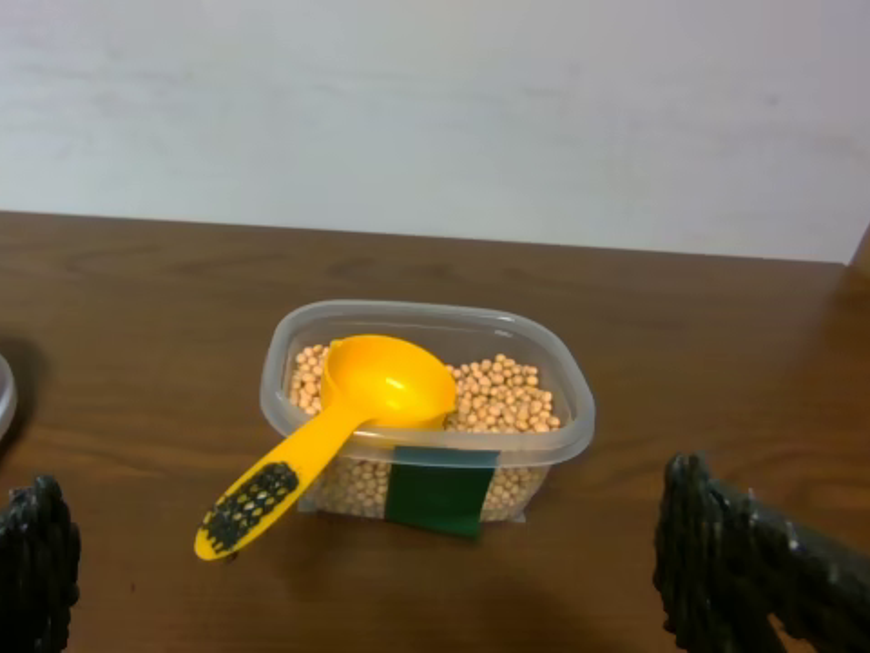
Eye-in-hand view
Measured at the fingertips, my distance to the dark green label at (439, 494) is 0.192 meters.
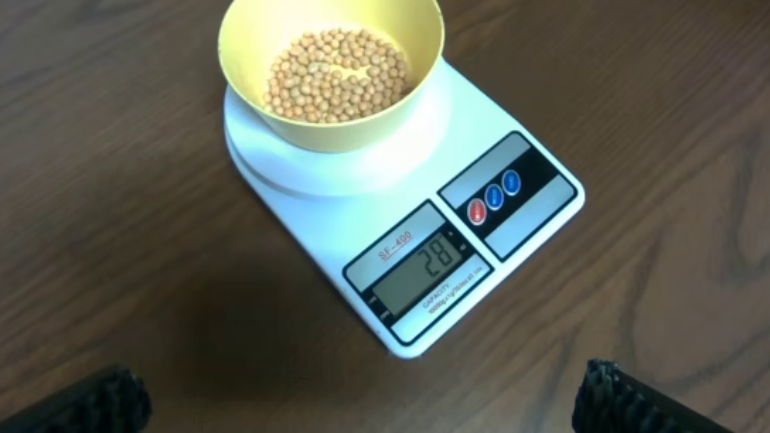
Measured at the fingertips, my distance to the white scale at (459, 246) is 0.177 meters.
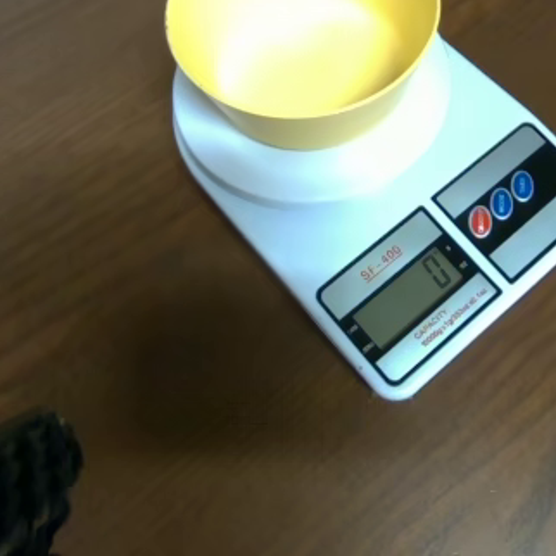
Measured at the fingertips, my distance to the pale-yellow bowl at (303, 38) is 0.238 meters.
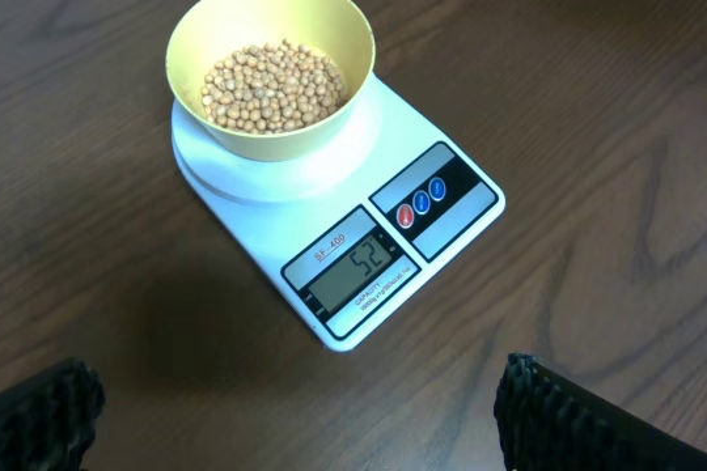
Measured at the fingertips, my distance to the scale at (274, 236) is 0.170 meters.
